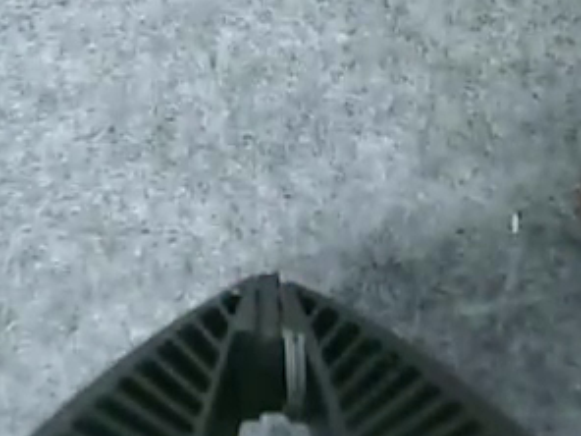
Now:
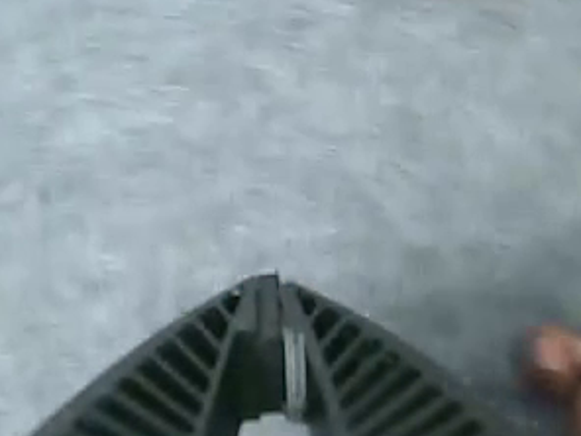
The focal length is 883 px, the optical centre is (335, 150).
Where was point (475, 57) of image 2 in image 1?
out of view
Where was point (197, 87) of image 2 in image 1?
out of view
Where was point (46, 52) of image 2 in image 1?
out of view
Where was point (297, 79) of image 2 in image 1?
out of view
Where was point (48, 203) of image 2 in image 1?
out of view
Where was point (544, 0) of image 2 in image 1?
out of view
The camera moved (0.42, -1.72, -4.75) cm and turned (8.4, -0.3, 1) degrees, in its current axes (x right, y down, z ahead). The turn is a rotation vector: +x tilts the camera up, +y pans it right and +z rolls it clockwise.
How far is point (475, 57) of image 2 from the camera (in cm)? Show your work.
Match in image 1: out of view, so can't triangulate
Depth by eye ≈ 26.9 cm
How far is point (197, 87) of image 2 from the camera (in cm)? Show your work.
Match in image 1: out of view, so can't triangulate
Depth by eye ≈ 26.8 cm
